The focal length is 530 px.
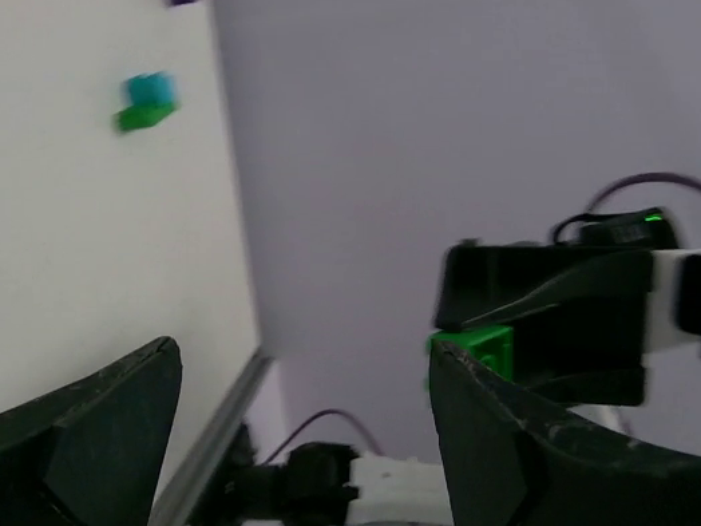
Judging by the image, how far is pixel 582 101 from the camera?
0.733m

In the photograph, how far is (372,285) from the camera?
81.7 cm

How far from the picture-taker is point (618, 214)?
35.6cm

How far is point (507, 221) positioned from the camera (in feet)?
2.562

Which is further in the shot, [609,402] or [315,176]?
[315,176]

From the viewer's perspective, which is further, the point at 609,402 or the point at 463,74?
the point at 463,74

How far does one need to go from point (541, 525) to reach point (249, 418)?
667mm

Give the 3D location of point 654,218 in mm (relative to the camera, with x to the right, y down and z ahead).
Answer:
(191, -27, 340)

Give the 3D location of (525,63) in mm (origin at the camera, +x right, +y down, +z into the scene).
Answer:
(233, -267, 729)

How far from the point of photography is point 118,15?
44.9 cm

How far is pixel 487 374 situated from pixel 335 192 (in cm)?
68.7

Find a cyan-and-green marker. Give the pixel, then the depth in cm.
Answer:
[145, 102], 44.3 cm

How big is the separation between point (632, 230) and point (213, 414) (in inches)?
18.07

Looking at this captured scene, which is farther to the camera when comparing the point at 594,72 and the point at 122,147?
the point at 594,72

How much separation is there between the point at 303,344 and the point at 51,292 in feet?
1.783

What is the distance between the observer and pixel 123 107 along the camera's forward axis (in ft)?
1.449

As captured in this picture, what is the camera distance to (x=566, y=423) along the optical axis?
8.6 centimetres

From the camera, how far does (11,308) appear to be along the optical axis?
0.290 m

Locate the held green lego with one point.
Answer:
[479,352]
